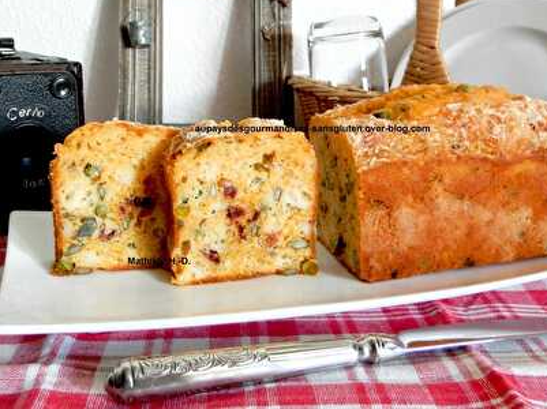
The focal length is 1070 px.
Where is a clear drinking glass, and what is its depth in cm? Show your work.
Pixel: (348, 52)
Edges: (308, 34), (386, 71)
Size in pixels = sqrt((386 - 308)**2 + (71 - 34)**2) = 86 px
Physical size ~ 6.6 cm
Depth = focal length * physical size / size in pixels = 1070 * 6.6 / 86 = 82.1 cm
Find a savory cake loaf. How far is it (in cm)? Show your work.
Pixel: (242, 202)
Edges: (229, 278), (254, 119)
Size in pixels = sqrt((254 - 229)**2 + (278 - 119)**2) = 161 px
Physical size ~ 9.3 cm
Depth = focal length * physical size / size in pixels = 1070 * 9.3 / 161 = 61.8 cm
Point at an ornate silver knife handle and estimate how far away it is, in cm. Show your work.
Pixel: (243, 364)
Edges: (107, 386), (401, 345)
Size in pixels = sqrt((401 - 107)**2 + (386 - 345)**2) = 297 px
Physical size ~ 14.5 cm
Depth = focal length * physical size / size in pixels = 1070 * 14.5 / 297 = 52.2 cm
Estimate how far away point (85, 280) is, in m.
0.612
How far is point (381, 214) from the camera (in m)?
0.623
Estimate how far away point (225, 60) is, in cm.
86.0
